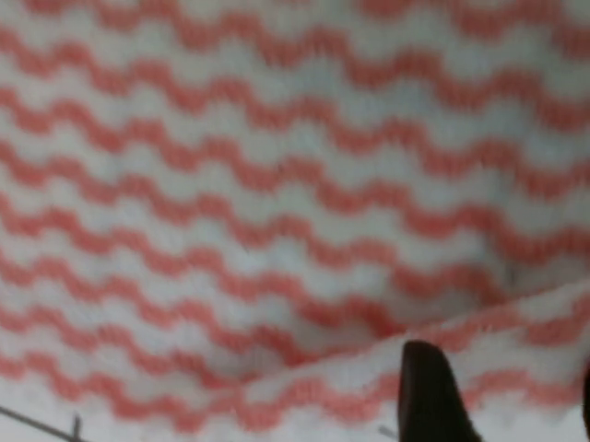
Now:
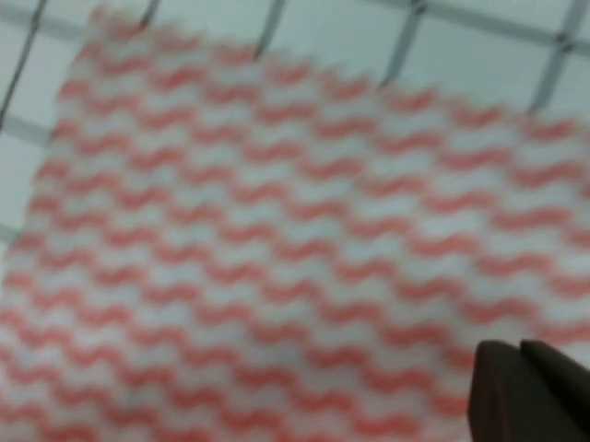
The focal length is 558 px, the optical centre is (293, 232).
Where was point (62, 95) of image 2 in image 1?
out of view
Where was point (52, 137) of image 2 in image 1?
out of view
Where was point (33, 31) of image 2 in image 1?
out of view
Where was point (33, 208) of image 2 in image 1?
out of view
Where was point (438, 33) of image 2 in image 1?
out of view
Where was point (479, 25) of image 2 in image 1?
out of view
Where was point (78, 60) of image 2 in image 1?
out of view
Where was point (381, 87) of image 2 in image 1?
out of view
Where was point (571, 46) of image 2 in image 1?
out of view
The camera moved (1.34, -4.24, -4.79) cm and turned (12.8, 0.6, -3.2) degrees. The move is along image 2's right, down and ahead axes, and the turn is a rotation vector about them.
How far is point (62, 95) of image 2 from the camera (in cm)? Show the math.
Same point in image 1: out of view, so can't triangulate
Estimated depth ~ 20.3 cm
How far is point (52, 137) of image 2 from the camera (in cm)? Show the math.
Same point in image 1: out of view, so can't triangulate
Estimated depth ~ 20.3 cm
